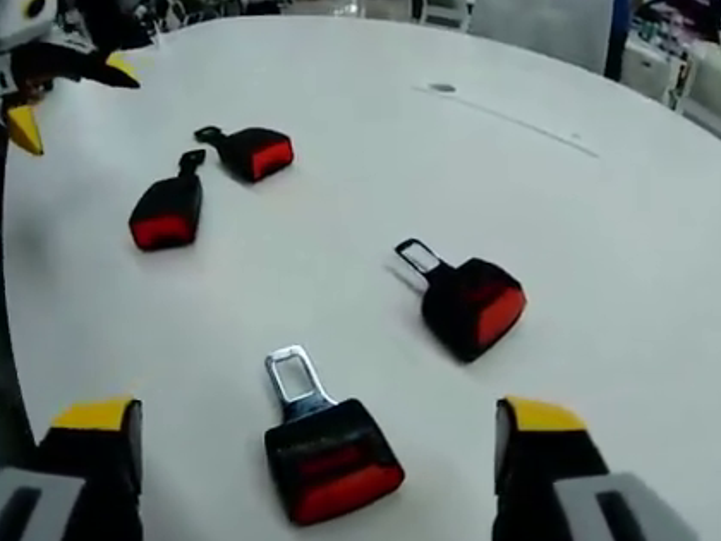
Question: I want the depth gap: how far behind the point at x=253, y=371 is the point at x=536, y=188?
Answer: approx. 5.1 inches

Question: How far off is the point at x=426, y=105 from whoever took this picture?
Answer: approx. 17.5 inches

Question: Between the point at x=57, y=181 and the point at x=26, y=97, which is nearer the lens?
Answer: the point at x=26, y=97

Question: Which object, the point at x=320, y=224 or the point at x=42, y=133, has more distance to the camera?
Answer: the point at x=42, y=133

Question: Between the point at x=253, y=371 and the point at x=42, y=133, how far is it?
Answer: approx. 28.3 inches

